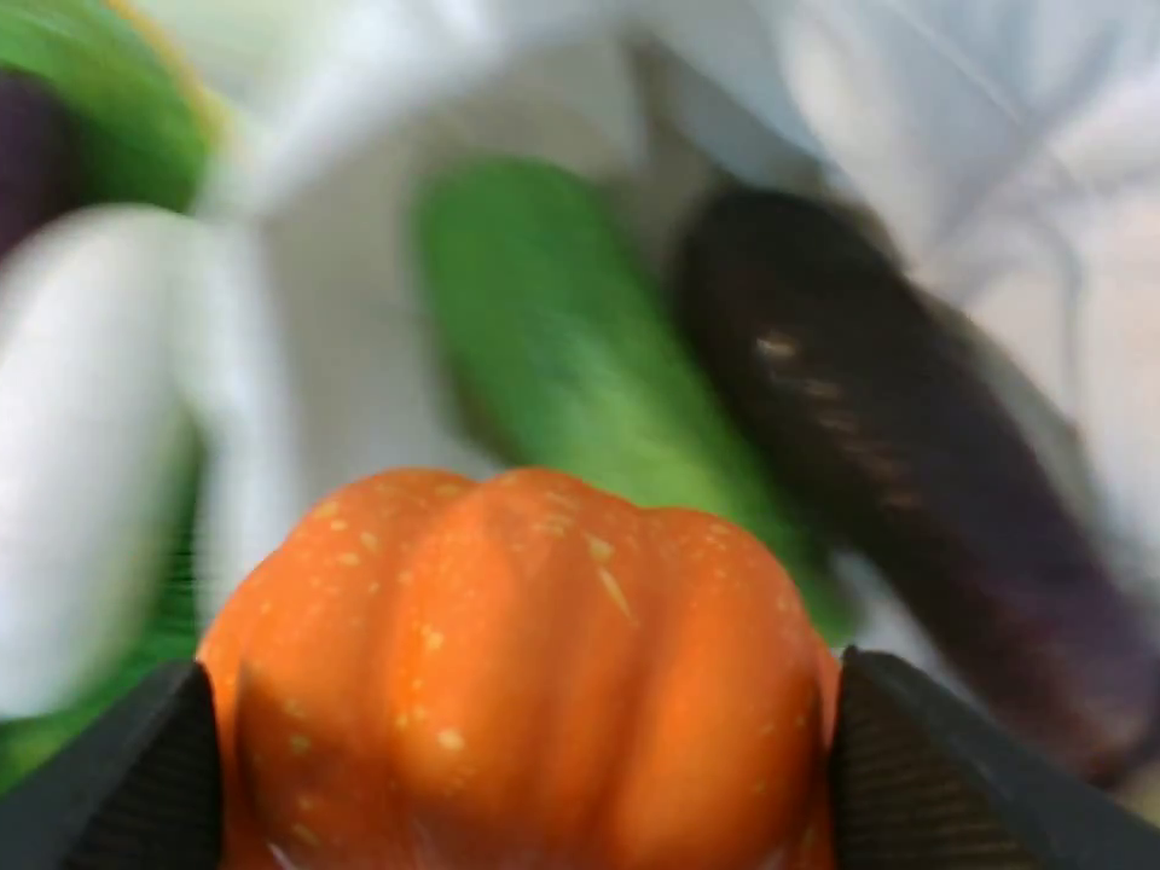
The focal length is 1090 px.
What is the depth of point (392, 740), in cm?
10.1
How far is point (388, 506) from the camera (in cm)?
11.4
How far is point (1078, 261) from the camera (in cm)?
23.5
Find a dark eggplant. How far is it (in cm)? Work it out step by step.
Pixel: (850, 384)
Edge pixels: (717, 197), (1132, 775)
Span in the image = sqrt((1132 - 717)^2 + (775 - 197)^2) = 712 px
Real span ≈ 14.1 cm
Distance from the camera = focal length * real span / span in the image = 1090 * 14.1 / 712 = 21.6 cm
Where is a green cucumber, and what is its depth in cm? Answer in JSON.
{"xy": [587, 400], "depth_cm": 22.8}
